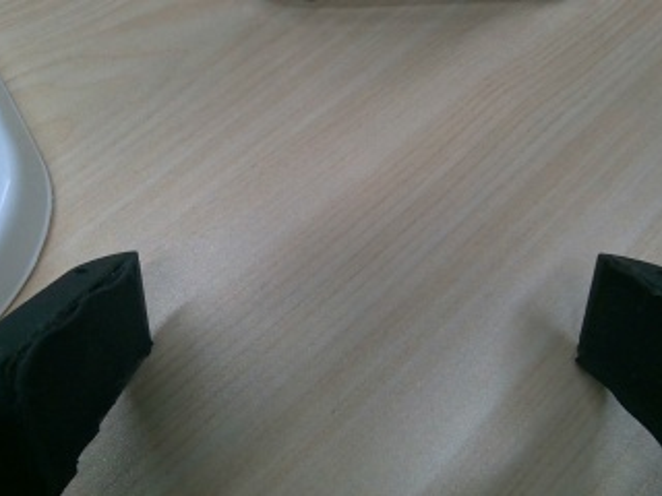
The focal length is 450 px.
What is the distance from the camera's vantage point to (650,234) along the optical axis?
0.364 feet

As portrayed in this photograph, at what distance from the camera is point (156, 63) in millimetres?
135

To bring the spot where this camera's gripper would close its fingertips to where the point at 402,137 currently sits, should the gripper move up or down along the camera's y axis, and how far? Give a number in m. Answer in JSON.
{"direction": "up", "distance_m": 0.038}

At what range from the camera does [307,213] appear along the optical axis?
0.113m

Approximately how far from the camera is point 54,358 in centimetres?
5.9

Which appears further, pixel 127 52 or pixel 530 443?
pixel 127 52

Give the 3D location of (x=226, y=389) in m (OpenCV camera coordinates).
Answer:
(-0.022, 0.030, 0.095)

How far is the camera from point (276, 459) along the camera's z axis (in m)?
0.089

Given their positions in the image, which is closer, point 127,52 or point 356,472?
point 356,472

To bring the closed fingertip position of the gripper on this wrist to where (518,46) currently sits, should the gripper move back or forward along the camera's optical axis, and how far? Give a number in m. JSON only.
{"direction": "forward", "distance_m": 0.025}

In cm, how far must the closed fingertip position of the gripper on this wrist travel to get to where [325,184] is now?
2.6

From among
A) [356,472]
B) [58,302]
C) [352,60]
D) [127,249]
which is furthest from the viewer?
[352,60]

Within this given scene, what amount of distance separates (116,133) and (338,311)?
0.261 ft

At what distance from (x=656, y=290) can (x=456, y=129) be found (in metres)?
0.069

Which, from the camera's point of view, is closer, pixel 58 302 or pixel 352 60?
pixel 58 302

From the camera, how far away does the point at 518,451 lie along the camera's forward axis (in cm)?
9.0

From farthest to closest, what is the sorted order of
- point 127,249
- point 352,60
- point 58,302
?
1. point 352,60
2. point 127,249
3. point 58,302

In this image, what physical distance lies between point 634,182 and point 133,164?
5.20 inches

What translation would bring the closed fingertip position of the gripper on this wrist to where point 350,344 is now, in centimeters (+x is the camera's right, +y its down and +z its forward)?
(-0.3, 1.4, -1.5)

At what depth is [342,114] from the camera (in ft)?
0.416

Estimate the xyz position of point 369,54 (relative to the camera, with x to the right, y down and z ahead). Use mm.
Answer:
(12, -59, 137)

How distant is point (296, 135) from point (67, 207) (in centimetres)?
6.3

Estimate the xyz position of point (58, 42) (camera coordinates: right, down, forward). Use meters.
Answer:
(-0.086, -0.065, 0.139)

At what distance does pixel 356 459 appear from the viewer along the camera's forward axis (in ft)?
0.292

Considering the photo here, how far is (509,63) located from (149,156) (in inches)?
4.27

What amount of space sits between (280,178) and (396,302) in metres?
0.044

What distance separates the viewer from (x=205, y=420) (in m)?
0.092
